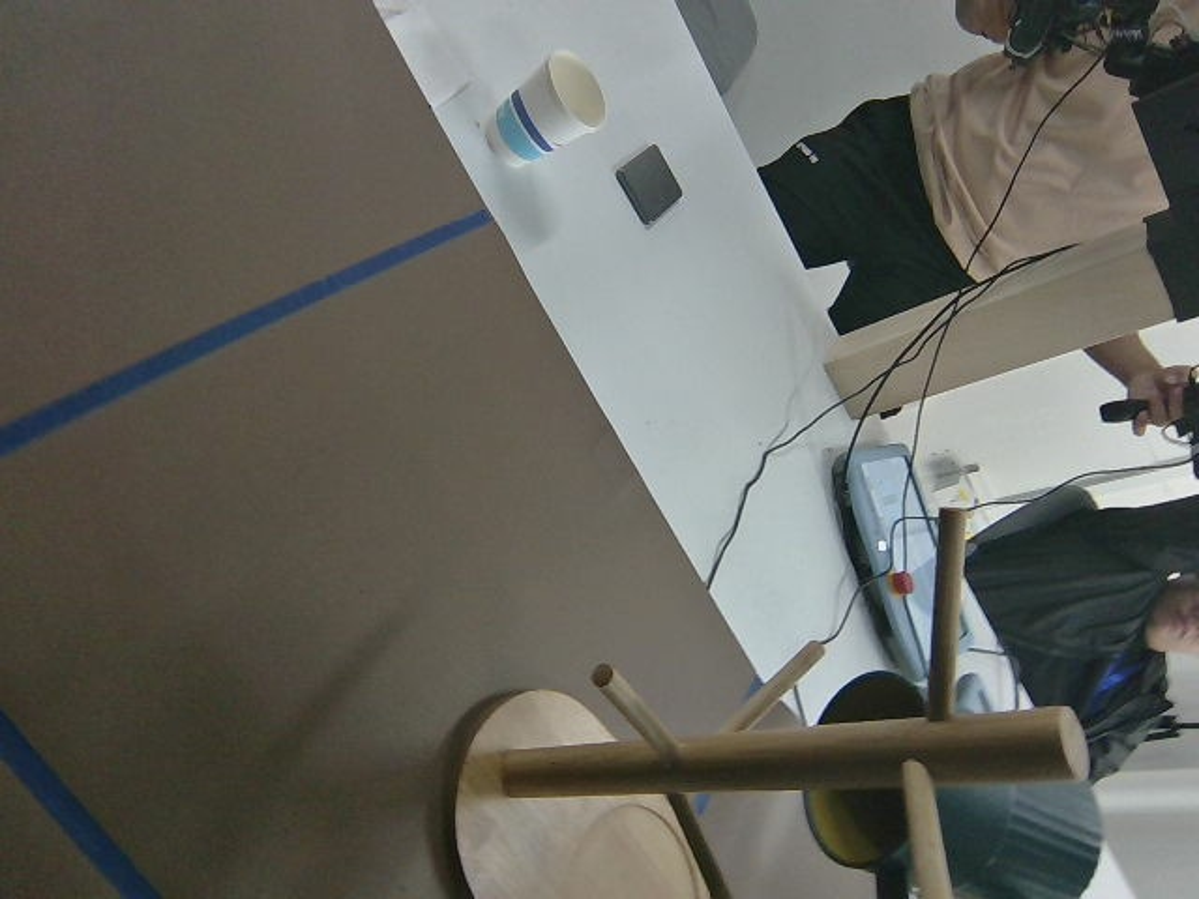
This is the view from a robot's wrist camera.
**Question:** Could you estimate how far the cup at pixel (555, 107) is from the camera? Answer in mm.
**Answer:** ~750 mm

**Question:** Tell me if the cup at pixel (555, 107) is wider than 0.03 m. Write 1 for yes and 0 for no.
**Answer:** 1

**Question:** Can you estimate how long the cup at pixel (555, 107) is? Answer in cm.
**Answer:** ~10.7 cm

